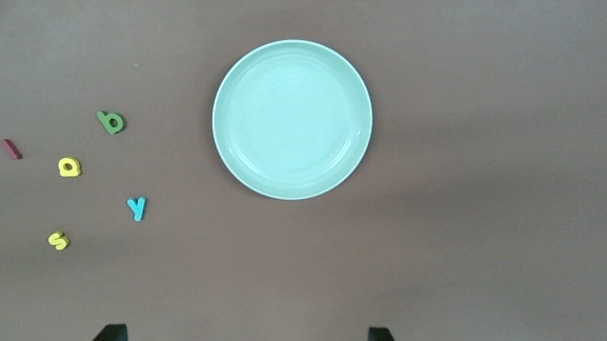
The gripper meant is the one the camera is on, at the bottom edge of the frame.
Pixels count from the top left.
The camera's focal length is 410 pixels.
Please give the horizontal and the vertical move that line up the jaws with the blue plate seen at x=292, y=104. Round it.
Right 1 inch, up 5 inches
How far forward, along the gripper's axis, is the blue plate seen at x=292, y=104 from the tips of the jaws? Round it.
About 15 inches
